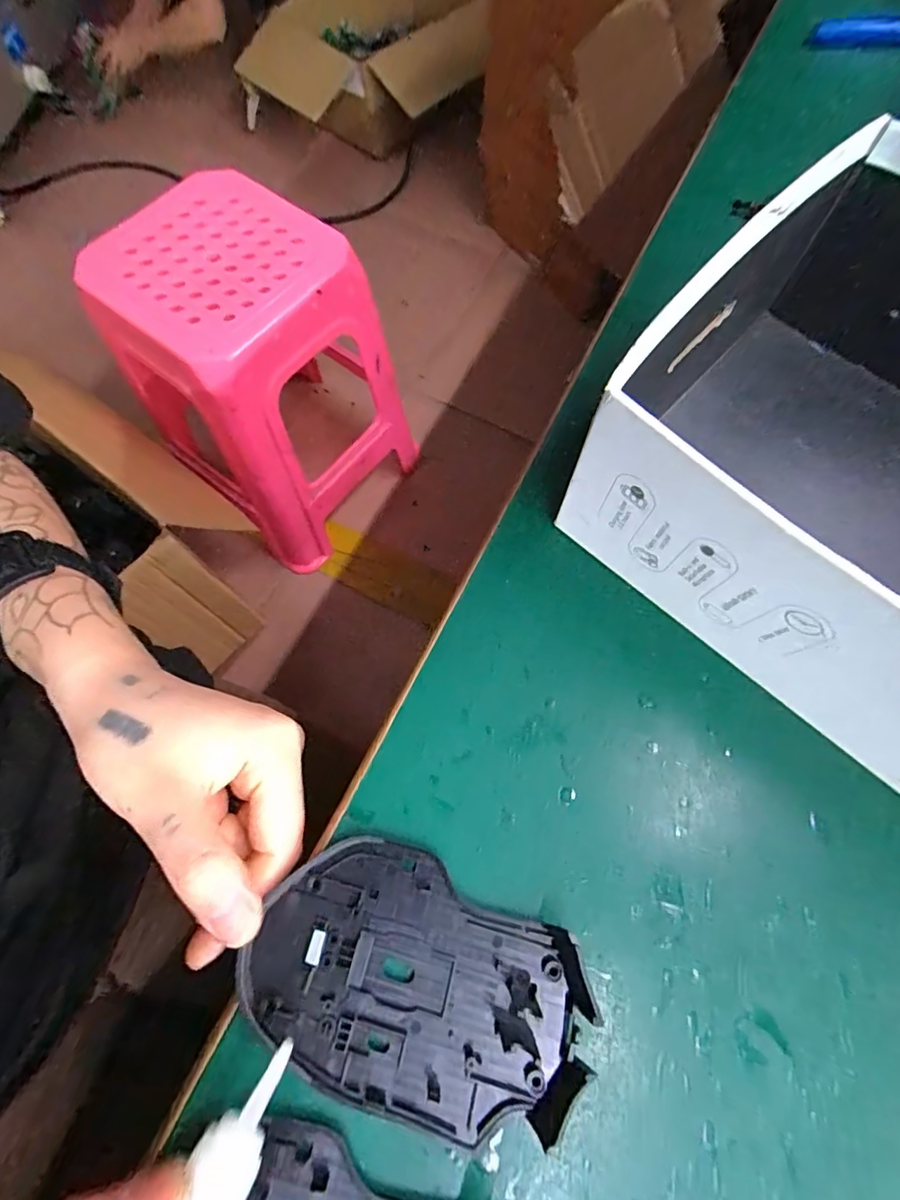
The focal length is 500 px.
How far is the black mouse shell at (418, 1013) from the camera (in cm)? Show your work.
Opposite edges: (266, 905), (589, 1080)
Actual size ≈ 12.4 cm
Apparent size = √((589 - 266)² + (1080 - 905)²) = 367 px
Depth = focal length × actual size / apparent size = 500 × 12.4 / 367 = 16.9 cm
